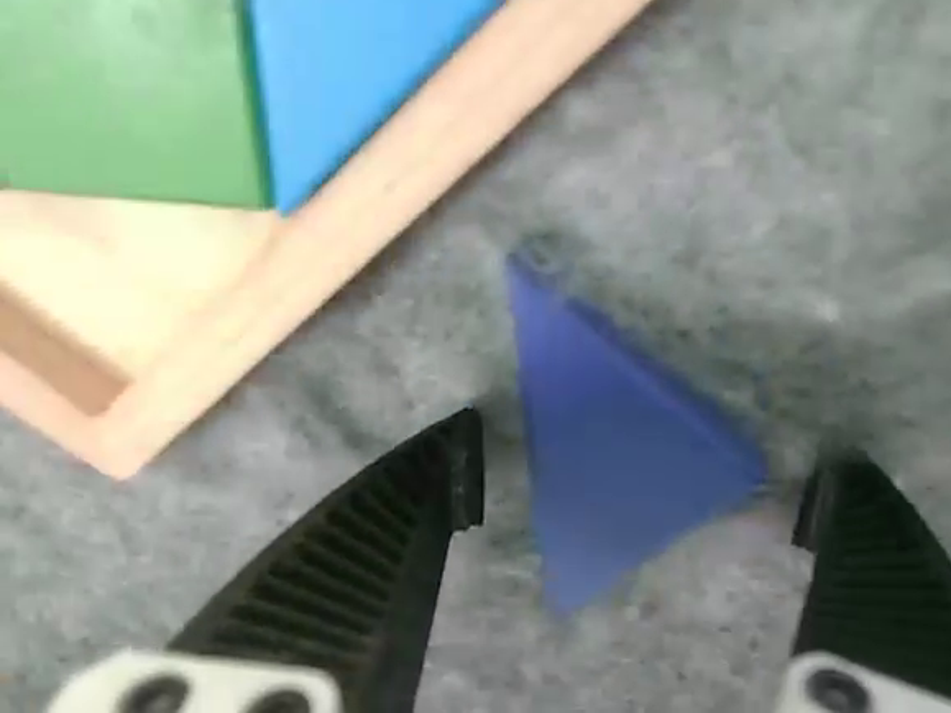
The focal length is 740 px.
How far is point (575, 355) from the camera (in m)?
0.122
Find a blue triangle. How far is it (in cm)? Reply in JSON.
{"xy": [636, 457], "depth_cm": 13.0}
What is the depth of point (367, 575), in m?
0.093
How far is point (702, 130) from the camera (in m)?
0.106
